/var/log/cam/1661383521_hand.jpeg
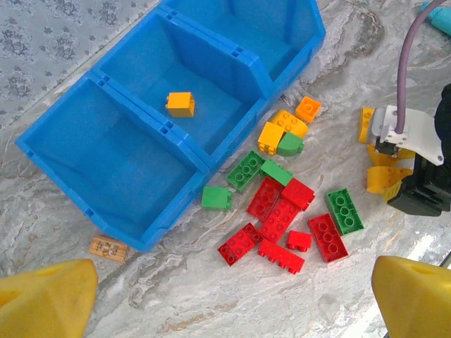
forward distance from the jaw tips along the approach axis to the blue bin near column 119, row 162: 375 mm
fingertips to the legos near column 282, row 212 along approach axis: 277 mm
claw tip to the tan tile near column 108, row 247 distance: 397 mm
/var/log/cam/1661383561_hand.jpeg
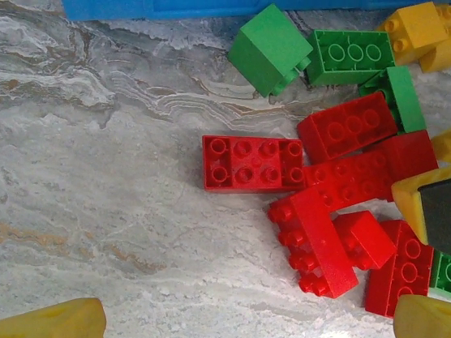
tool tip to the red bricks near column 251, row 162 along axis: 111 mm
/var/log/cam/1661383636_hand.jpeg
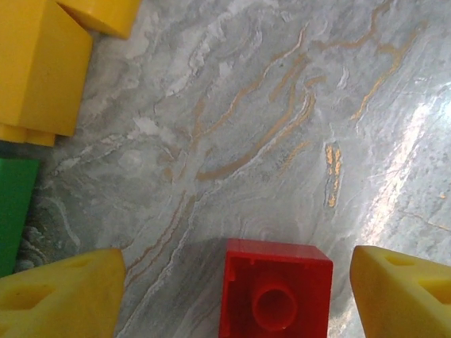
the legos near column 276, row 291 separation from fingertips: 16 mm
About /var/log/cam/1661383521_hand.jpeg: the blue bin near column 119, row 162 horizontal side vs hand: left
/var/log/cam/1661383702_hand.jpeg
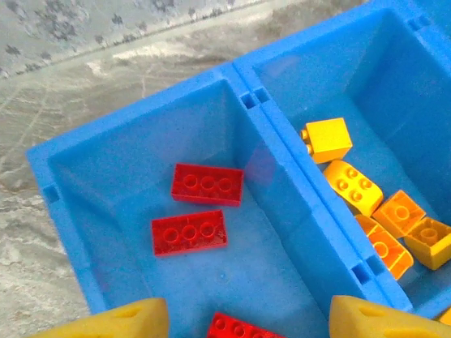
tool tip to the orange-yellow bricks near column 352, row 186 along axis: 209 mm
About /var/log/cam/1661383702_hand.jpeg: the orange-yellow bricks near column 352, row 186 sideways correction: 100 mm right
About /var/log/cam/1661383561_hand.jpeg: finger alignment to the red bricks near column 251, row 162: 2 mm right, 7 mm up
